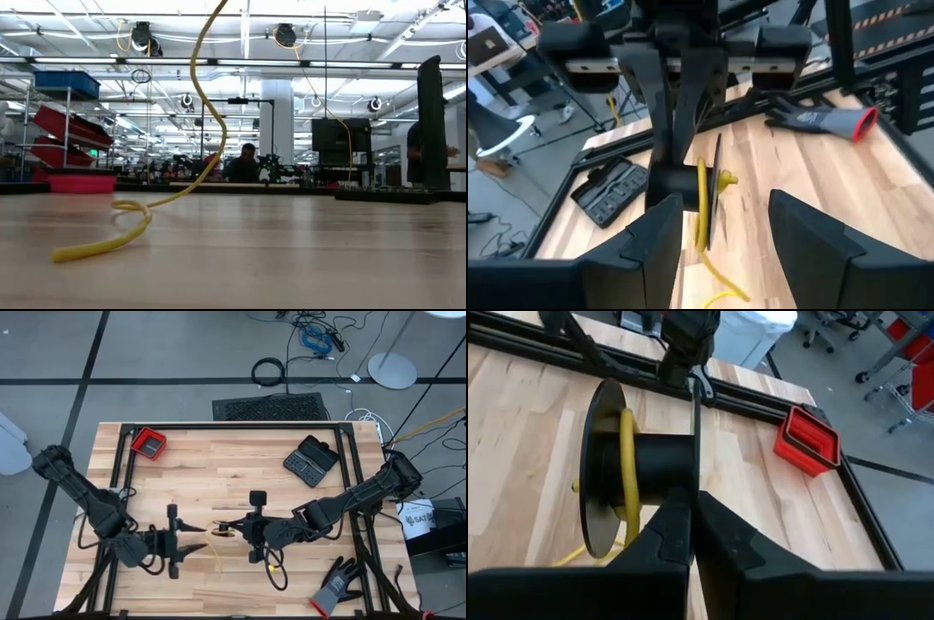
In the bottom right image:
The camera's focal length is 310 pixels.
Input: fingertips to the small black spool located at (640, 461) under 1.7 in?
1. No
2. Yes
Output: 2
